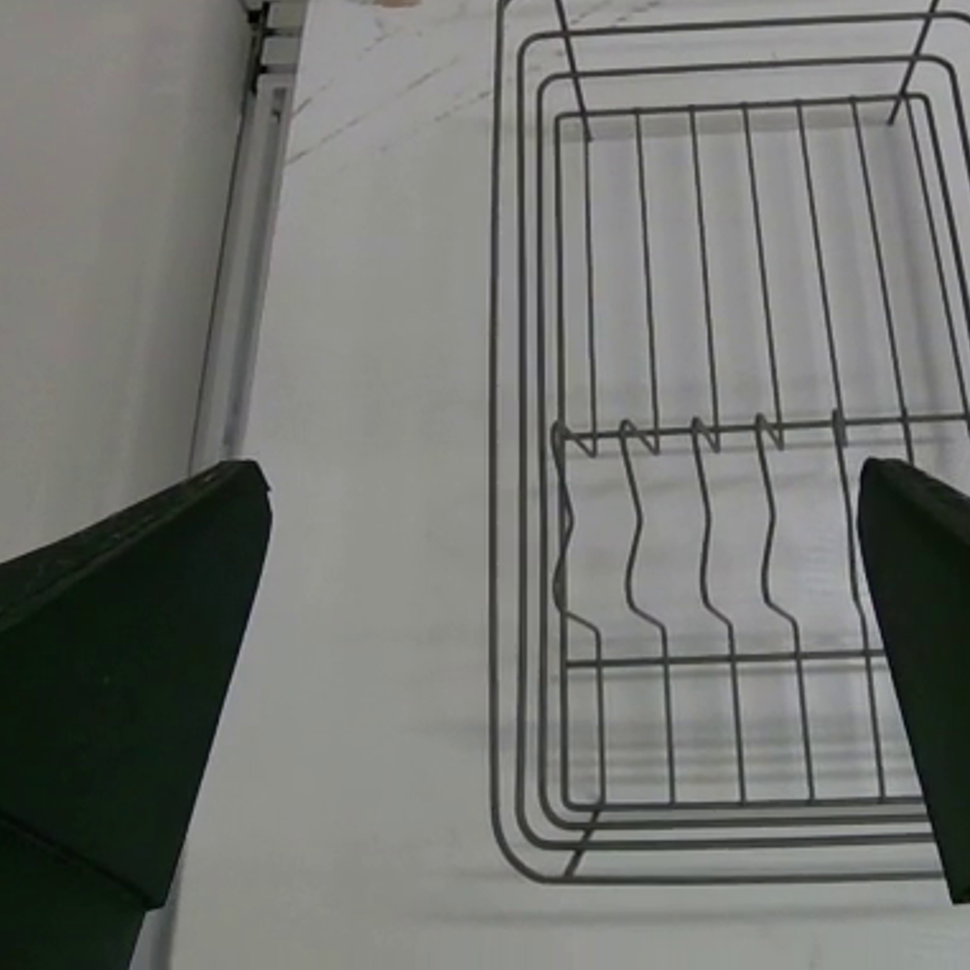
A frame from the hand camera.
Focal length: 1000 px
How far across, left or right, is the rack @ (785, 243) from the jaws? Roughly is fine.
Right 4 inches
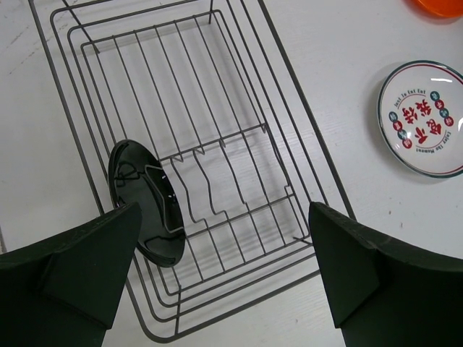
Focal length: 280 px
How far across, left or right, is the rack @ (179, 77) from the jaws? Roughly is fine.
Left 3 inches
